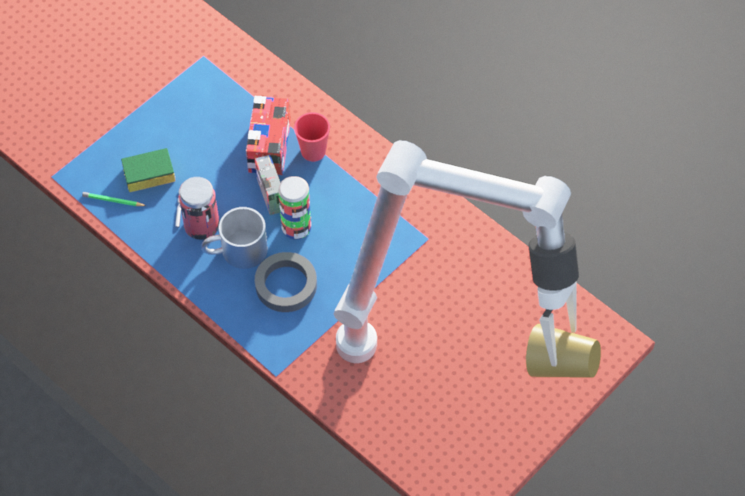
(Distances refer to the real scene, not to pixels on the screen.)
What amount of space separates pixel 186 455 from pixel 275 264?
91.8 centimetres

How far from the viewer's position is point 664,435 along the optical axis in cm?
397.1

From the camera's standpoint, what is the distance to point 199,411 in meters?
4.007

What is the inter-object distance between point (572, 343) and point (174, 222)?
2.758 ft

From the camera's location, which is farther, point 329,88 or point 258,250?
point 329,88

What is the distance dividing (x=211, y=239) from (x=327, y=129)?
0.310 metres

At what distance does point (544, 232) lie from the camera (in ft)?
8.723

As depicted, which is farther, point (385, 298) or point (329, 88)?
point (329, 88)

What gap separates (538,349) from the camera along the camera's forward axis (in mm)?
2778

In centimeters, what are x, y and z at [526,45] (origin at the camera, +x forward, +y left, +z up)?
(452.4, -38.9, 51.2)

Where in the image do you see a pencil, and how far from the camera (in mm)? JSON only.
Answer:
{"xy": [112, 199], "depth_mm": 3259}

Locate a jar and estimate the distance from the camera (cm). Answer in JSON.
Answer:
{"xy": [199, 208], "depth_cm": 313.0}

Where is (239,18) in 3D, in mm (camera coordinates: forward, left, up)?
(4572, 339, 585)

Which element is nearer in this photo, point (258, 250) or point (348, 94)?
point (258, 250)

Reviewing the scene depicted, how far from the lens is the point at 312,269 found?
3.163 metres

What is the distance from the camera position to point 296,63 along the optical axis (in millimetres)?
4498

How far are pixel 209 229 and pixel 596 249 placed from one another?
1305 millimetres

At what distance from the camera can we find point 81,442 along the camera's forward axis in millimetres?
2689

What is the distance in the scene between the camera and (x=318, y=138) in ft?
10.883
